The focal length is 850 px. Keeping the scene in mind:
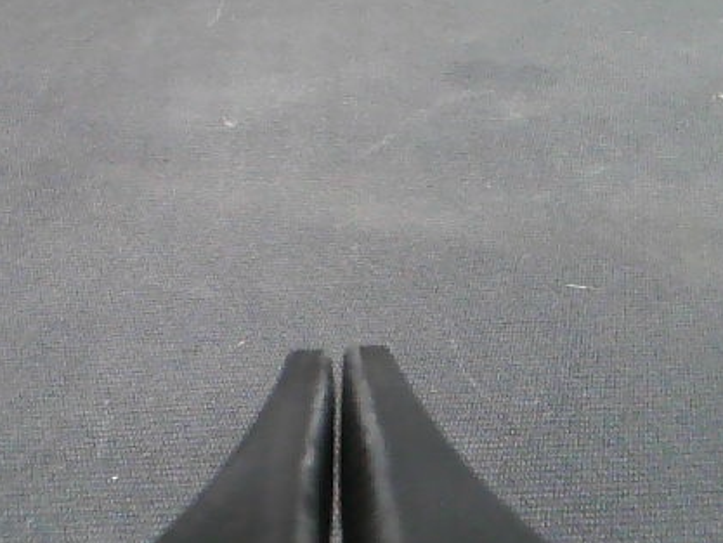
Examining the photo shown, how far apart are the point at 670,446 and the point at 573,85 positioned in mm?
274

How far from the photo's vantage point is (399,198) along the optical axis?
41.3cm

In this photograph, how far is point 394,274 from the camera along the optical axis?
367 mm

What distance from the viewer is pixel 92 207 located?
0.41 metres

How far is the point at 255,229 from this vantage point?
0.39m

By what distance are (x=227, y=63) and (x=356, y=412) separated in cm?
47.4

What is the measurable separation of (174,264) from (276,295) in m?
0.05

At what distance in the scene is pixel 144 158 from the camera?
1.459 ft

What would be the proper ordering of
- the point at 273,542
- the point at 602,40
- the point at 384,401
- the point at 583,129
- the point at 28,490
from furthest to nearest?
the point at 602,40, the point at 583,129, the point at 28,490, the point at 384,401, the point at 273,542

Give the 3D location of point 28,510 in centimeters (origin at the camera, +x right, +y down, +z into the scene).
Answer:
(-10.4, 7.4, 27.5)

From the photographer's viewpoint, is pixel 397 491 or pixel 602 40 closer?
pixel 397 491

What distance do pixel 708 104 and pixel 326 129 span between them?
216 mm

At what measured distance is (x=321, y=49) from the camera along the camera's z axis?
0.56m

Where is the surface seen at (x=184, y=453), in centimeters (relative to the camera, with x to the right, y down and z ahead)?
(-5.9, 6.1, 29.3)

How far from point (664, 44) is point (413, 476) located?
0.54 m

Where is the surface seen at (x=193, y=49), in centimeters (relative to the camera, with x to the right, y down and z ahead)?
(-11.3, -14.9, 56.1)

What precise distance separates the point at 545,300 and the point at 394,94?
199 millimetres

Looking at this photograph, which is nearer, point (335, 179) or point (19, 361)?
point (19, 361)

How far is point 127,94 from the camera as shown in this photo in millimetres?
505

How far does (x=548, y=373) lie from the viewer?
322mm

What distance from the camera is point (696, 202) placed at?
409mm

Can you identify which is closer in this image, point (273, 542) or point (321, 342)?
point (273, 542)

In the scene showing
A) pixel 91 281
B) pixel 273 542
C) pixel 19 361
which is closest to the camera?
pixel 273 542
